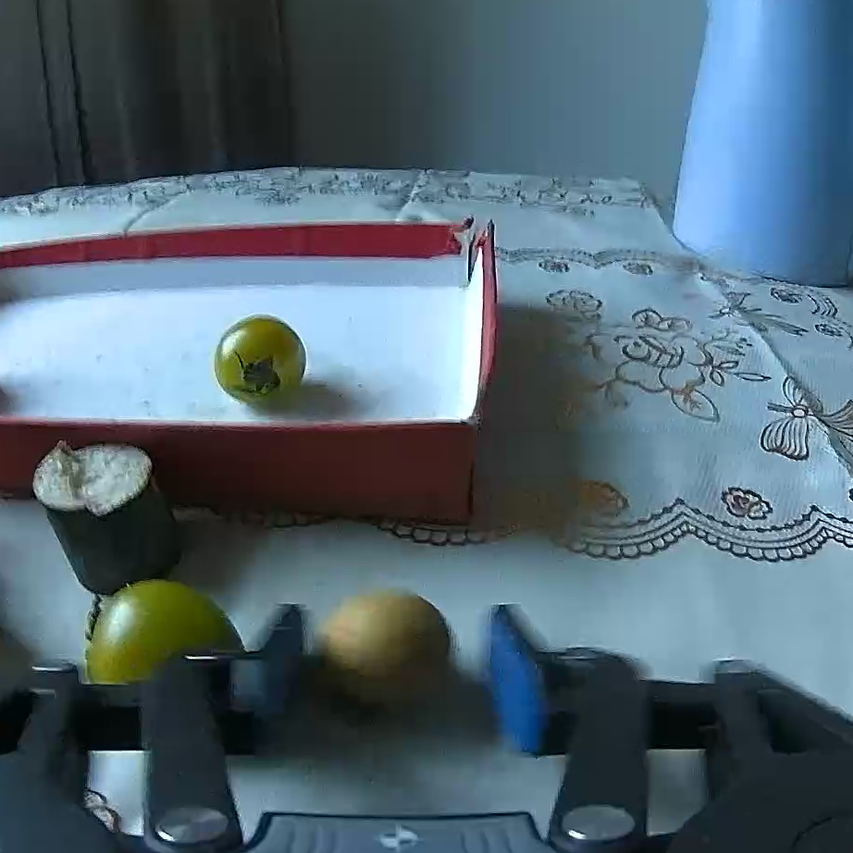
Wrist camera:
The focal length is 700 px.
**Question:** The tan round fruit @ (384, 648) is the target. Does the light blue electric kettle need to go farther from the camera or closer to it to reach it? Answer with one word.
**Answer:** Closer.

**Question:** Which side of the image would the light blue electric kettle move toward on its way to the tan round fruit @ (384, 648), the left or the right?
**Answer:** Left.

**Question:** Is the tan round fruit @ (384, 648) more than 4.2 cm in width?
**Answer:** No.

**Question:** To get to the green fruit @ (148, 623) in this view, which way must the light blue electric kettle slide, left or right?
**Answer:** Left.

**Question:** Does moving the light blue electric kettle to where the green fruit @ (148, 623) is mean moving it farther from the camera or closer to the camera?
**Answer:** Closer.

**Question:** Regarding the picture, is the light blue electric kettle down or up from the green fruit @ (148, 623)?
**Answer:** Up.

